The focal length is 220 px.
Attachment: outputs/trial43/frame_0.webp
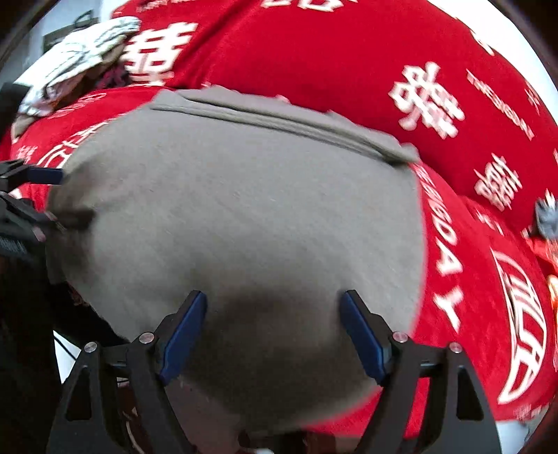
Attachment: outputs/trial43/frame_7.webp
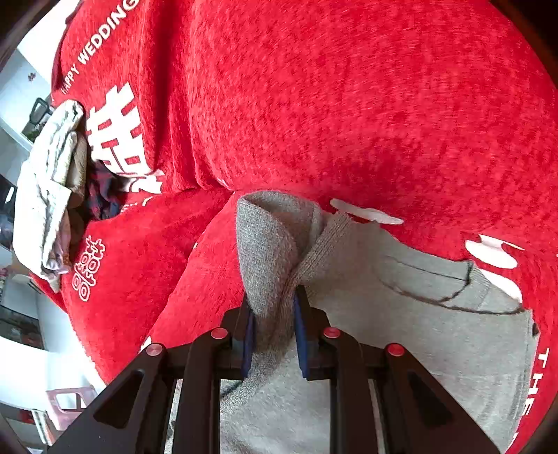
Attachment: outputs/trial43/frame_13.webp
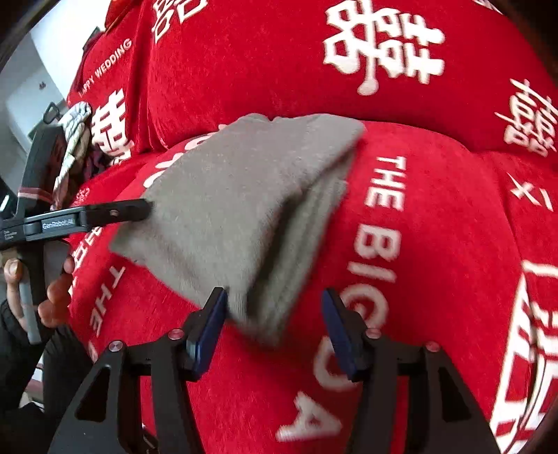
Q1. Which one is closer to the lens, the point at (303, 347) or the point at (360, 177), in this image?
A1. the point at (303, 347)

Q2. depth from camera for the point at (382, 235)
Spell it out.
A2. fifteen centimetres

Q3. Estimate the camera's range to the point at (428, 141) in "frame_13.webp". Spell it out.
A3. twenty-three centimetres

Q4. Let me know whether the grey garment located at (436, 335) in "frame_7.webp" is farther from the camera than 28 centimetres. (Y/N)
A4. N

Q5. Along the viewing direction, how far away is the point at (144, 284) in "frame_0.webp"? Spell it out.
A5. ten centimetres

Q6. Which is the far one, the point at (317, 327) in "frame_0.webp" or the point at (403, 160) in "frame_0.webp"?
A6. the point at (403, 160) in "frame_0.webp"

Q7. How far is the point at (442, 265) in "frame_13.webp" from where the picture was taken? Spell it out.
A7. twelve centimetres

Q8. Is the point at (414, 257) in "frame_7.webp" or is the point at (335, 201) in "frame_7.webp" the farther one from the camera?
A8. the point at (335, 201) in "frame_7.webp"

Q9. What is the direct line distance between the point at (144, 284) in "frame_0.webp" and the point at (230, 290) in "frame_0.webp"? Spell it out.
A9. five centimetres

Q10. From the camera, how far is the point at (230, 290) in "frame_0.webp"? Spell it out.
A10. eleven centimetres

